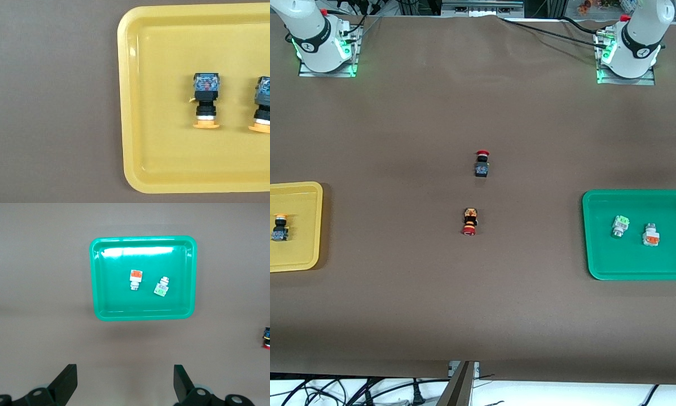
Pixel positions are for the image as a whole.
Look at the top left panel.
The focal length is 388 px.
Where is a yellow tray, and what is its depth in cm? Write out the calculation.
Position in the image: (168, 145)
Opposite edges: (238, 4), (242, 191)
Span in the image = √((242 − 238)² + (191 − 4)²) = 187 px
Actual span ≈ 26.3 cm
Depth = focal length × actual span / span in the image = 388 × 26.3 / 187 = 54.6 cm
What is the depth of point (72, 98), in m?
0.57
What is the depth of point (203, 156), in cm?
58.5
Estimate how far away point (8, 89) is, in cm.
57.5
